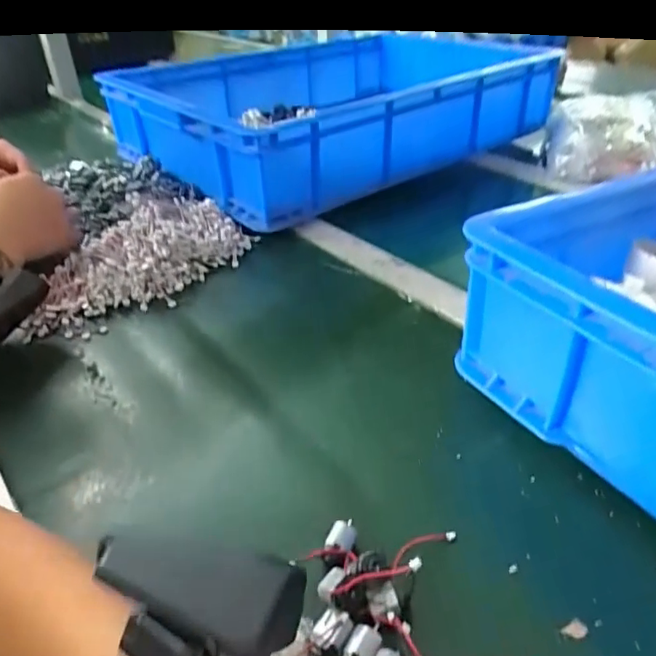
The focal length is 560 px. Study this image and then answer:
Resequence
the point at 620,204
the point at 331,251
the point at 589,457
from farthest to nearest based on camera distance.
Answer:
the point at 331,251, the point at 620,204, the point at 589,457

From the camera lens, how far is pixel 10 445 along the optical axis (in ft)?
1.714

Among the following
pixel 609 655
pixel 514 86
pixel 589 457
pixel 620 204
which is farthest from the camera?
pixel 514 86

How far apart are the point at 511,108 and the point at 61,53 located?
99.3cm

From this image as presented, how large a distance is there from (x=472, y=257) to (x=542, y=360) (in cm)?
8.1

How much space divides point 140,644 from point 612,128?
31.25 inches

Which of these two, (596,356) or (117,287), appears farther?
(117,287)

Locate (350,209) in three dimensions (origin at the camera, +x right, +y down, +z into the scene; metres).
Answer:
(0.029, -0.148, 0.693)

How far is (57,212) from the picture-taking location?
59.4cm

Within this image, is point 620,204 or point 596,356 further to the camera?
point 620,204

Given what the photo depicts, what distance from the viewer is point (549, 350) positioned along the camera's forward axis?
0.345 m

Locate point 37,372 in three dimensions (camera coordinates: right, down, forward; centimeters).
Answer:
(-26.9, 4.1, 51.5)

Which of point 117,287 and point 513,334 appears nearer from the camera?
point 513,334

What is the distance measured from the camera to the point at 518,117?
2.717 feet

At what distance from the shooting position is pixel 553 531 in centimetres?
34.0

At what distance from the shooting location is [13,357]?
0.524 m

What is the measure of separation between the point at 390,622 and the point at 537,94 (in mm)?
787

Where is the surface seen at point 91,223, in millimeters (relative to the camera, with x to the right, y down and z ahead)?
(-284, -125, 669)

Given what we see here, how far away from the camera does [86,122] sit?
1023 millimetres

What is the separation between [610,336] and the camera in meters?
0.293

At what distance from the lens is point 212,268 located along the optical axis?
61.8 centimetres

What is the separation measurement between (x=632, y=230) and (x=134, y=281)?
45.3cm

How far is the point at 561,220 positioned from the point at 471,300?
8.1cm
